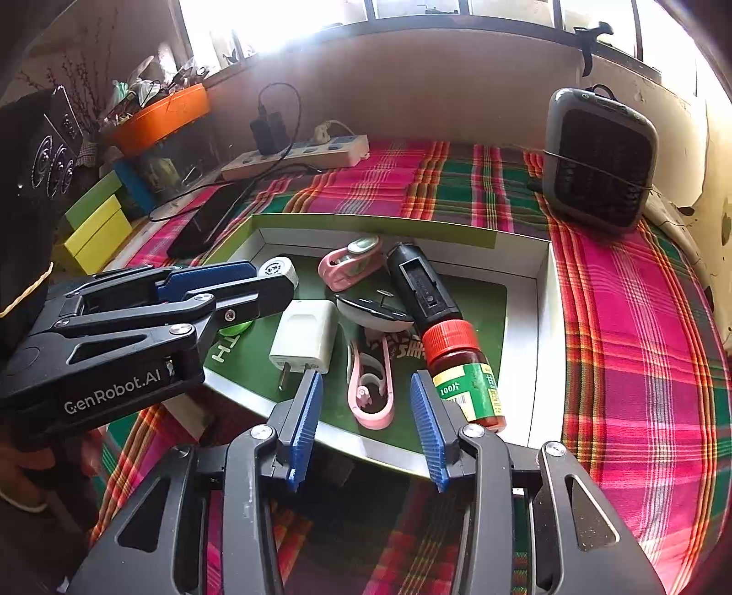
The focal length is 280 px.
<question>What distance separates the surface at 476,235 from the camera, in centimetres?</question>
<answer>Roughly 17.0 centimetres.</answer>
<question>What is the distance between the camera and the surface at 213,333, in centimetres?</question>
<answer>Close to 9.4 centimetres.</answer>
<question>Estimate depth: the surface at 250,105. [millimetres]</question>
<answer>Around 423 millimetres.</answer>
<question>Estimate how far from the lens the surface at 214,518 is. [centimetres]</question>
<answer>It's about 10.8 centimetres away.</answer>
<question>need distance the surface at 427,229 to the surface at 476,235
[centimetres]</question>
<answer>About 3.3 centimetres apart.</answer>
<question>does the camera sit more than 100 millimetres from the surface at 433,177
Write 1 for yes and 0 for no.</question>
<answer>1</answer>
